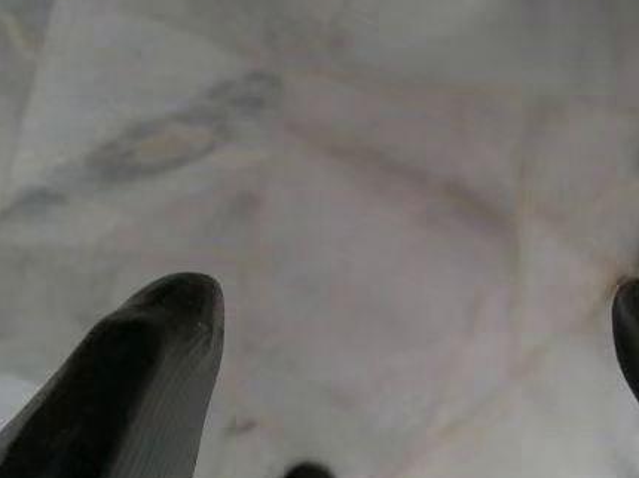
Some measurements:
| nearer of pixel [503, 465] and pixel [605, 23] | pixel [503, 465] |
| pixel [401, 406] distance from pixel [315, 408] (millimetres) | 94 |
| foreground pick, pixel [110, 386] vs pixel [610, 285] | pixel [110, 386] |
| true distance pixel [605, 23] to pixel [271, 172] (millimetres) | 535 |
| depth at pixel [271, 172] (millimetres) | 723 |
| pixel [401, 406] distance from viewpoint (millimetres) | 651 |
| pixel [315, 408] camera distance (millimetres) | 652 |
